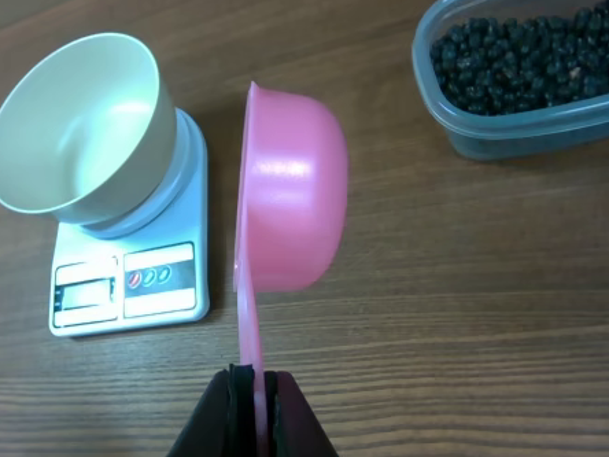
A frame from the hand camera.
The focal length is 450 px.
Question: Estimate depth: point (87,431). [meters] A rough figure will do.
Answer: 0.34 meters

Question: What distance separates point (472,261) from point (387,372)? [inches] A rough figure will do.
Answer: 4 inches

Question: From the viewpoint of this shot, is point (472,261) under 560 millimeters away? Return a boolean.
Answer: true

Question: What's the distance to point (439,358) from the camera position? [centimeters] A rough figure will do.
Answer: 30 centimeters

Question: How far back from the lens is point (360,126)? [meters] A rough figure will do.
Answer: 0.38 meters

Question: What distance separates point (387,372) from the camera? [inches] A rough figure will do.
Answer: 12 inches

